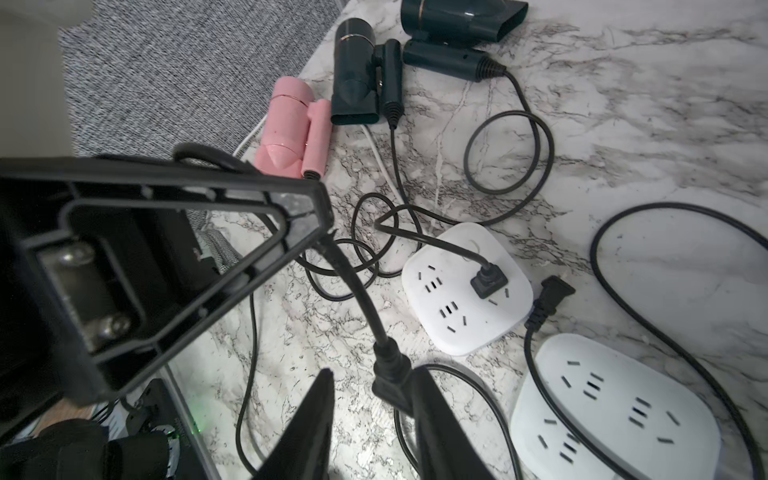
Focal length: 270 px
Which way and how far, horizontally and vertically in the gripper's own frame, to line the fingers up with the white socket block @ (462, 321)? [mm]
77 to the right, 83 down
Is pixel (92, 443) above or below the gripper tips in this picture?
below
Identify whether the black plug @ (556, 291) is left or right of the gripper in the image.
right
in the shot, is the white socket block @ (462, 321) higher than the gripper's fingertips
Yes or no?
yes
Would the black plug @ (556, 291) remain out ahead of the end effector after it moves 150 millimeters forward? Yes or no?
no
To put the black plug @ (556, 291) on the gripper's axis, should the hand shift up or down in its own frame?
down
